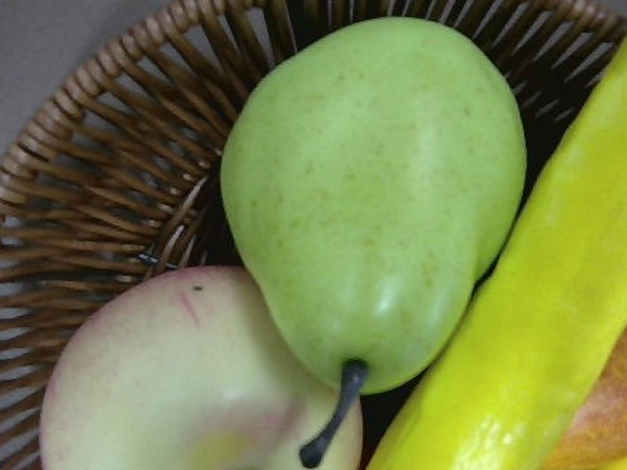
What depth would a depth sensor at the camera report for pixel (352, 356)? Tell me briefly.

That's 12.9 cm.

What distance is there between the green pear located at (372, 186) and the banana located at (556, 287)? Tell me briefly.

approx 5.0 cm

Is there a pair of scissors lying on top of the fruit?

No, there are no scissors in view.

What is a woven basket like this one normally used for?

It is used for holding or carrying things such as fruit.

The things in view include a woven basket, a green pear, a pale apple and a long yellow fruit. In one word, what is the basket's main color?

Brown

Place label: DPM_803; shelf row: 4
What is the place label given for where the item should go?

DPM_803

depth of the green pear located at (372, 186)
Tell me briefly.

13.0 cm from the camera.

What is the depth value of the banana located at (556, 287)? Tell me briefly.

Its depth is about 14.5 cm.

